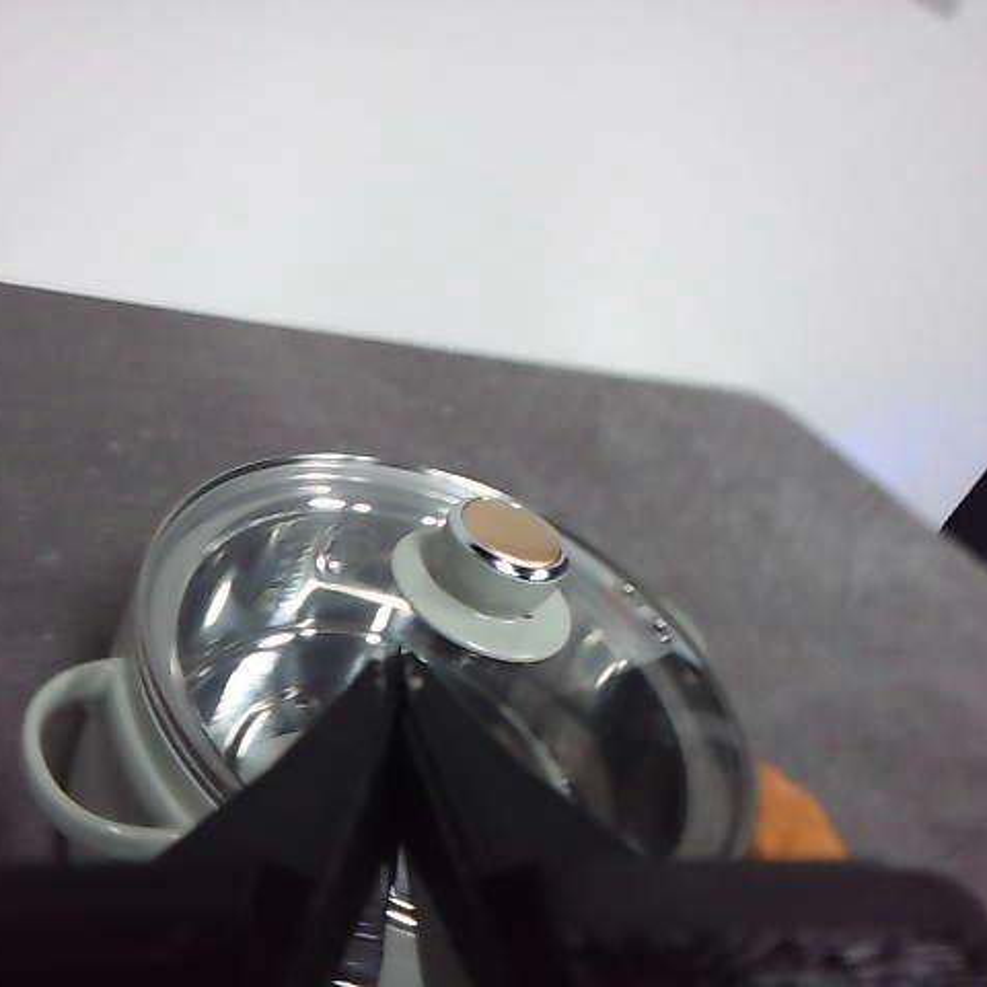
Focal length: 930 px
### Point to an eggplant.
eggplant not visible

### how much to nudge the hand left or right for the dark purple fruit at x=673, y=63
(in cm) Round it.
not in frame

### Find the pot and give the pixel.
x=112, y=751

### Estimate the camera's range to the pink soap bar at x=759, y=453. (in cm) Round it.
not visible

